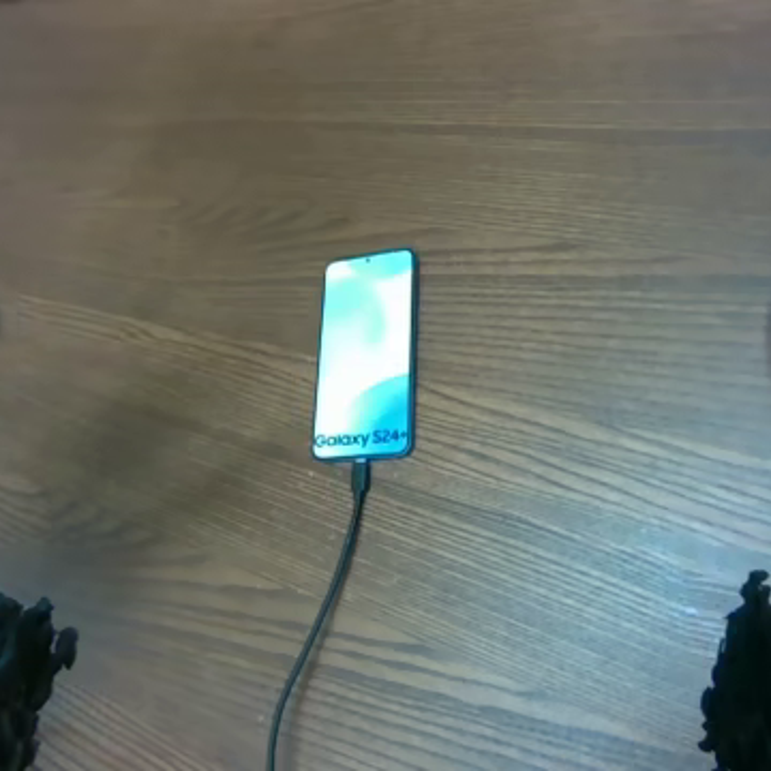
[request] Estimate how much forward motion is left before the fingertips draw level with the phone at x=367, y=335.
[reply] 0.407 m.
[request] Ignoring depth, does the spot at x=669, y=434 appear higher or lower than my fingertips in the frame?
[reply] Higher.
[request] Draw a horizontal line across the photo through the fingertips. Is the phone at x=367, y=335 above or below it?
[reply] Above.
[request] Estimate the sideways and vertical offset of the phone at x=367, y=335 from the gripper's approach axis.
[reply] Left by 0.018 m, then down by 0.109 m.
